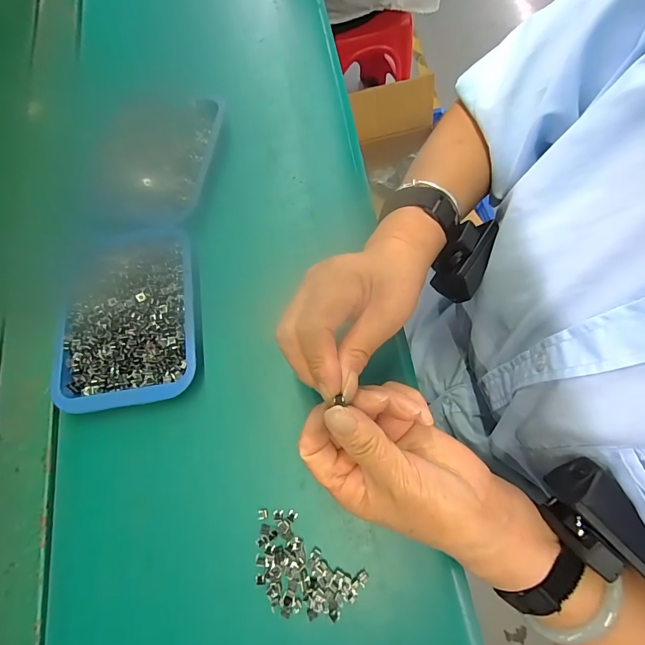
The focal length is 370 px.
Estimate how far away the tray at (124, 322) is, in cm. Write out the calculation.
Edge pixels: (125, 235), (125, 407)
True size ≈ 14.7 cm
Apparent size = 407 - 235 = 172 px
Depth = focal length * true size / apparent size = 370 * 14.7 / 172 = 31.6 cm
